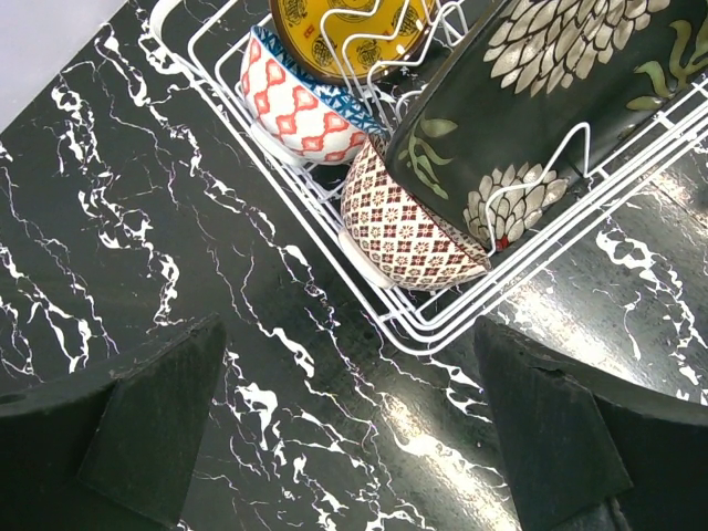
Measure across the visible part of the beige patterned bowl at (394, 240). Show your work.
Physical size ≈ 8.8 cm
Edge pixels: (346, 179), (446, 287)
Apparent size = √((446 − 346)² + (287 − 179)²) = 147 px
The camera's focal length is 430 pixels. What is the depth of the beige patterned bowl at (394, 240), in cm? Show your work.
Depth = focal length × physical size ÷ apparent size = 430 × 8.8 ÷ 147 = 25.7 cm
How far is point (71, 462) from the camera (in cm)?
6.8
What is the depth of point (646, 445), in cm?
6.4
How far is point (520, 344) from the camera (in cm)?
11.4
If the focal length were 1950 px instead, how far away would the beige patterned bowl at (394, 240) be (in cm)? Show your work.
Depth = focal length × physical size ÷ apparent size = 1950 × 8.8 ÷ 147 = 116.7 cm
